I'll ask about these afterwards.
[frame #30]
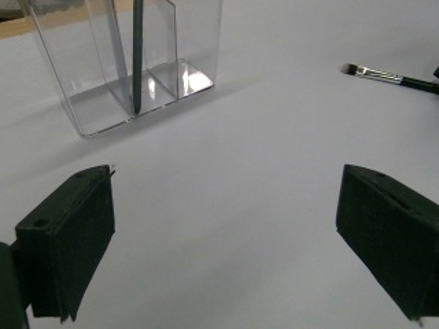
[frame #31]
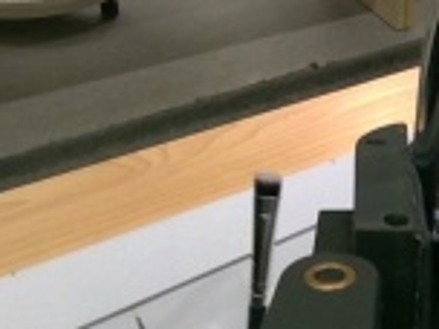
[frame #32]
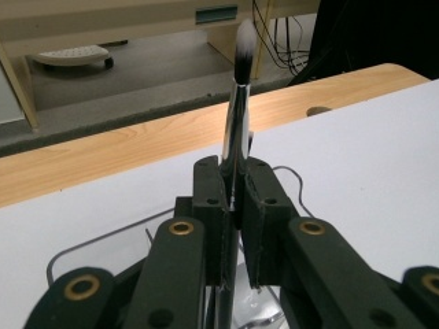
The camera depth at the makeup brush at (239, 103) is 4 inches.
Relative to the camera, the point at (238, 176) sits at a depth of 4 inches.
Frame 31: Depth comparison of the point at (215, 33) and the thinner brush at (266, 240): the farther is the point at (215, 33).
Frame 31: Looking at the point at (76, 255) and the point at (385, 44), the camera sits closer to the point at (76, 255).
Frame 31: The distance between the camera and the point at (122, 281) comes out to 14 inches.
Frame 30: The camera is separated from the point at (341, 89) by 11 inches.
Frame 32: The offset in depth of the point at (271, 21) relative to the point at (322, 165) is 51 inches.
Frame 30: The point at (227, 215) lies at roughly 7 inches from the camera.
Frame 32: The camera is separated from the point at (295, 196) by 11 inches.
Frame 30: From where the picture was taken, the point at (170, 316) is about 6 inches away.
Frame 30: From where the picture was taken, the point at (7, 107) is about 9 inches away.
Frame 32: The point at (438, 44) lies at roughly 43 inches from the camera.
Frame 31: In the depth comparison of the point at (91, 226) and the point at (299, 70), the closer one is the point at (91, 226).
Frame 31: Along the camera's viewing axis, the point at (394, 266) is 3 inches out.
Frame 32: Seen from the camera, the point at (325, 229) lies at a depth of 3 inches.
